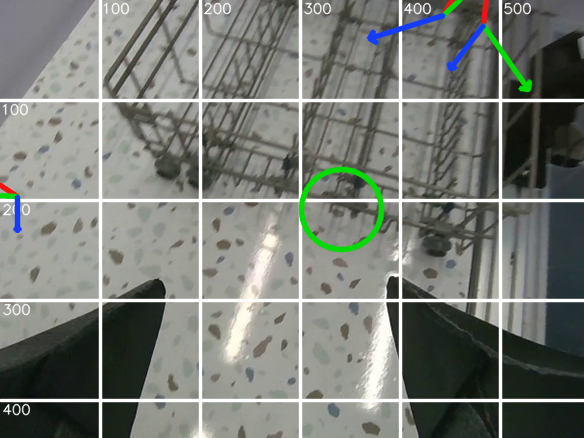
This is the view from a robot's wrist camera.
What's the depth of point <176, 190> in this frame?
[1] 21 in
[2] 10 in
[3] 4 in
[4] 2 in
1
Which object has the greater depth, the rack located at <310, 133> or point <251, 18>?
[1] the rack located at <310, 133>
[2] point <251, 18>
2
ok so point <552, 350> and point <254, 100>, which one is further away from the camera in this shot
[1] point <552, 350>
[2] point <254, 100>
2
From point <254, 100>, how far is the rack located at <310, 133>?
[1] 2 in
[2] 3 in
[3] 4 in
3
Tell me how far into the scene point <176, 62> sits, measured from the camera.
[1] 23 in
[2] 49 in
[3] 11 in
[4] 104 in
1
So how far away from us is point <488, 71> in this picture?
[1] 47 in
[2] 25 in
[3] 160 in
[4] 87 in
2
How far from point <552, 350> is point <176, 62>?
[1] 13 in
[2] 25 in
2
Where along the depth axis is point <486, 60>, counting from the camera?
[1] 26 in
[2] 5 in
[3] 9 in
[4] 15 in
1
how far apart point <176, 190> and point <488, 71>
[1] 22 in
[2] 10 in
1
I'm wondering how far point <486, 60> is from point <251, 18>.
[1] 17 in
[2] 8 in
1
